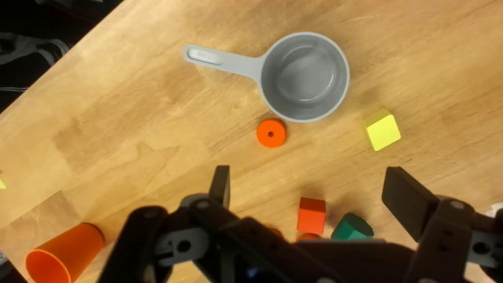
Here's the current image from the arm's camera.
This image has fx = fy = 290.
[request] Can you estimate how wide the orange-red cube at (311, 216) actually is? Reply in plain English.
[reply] Around 1.3 inches, I'd say.
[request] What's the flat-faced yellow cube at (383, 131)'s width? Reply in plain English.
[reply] Looks like 1.2 inches.
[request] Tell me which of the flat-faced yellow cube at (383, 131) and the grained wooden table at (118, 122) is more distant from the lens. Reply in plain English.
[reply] It would be the grained wooden table.
